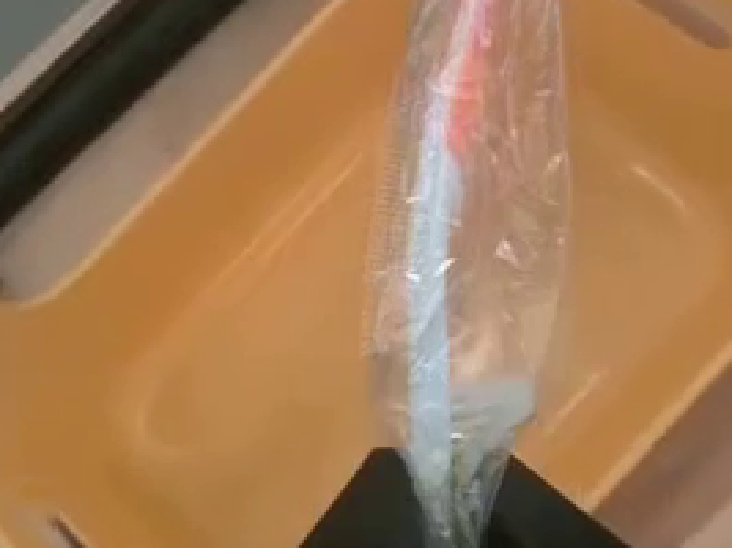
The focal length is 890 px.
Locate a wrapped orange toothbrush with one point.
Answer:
(464,160)

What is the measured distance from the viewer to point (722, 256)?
0.254 m

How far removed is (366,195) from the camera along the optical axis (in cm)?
28.6

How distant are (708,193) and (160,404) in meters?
0.179

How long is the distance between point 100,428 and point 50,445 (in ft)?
0.081

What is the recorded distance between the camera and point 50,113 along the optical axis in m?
0.305

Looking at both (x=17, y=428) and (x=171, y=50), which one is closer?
(x=17, y=428)

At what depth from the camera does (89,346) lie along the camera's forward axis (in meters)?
0.259

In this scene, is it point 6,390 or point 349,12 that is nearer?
point 6,390

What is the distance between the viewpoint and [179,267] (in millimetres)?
274

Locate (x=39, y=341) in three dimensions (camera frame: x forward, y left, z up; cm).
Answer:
(24.3, 9.0, -1.9)

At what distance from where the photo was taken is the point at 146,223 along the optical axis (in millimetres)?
253

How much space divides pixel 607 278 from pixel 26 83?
8.42 inches

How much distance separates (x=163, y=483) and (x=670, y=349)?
0.516 feet

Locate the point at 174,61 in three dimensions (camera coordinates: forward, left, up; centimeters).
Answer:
(31.5, 6.7, 7.4)

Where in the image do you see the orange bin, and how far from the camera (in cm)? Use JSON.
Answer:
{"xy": [226, 382], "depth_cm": 28.0}

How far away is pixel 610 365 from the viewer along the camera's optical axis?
0.839 feet

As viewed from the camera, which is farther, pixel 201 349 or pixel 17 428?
pixel 201 349

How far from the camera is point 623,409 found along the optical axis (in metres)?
0.234
